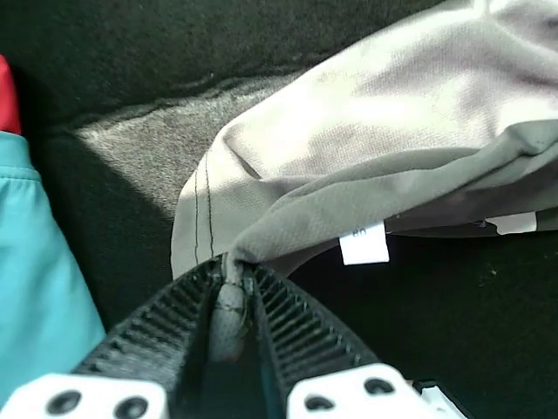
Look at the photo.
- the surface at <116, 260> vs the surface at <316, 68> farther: the surface at <116, 260>
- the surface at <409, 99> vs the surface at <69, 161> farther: the surface at <69, 161>
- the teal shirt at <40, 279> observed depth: 23.3 cm
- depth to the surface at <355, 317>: 24.2 cm
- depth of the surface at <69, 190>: 25.1 cm
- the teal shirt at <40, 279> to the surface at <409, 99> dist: 22.5 cm
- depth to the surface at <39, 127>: 24.6 cm
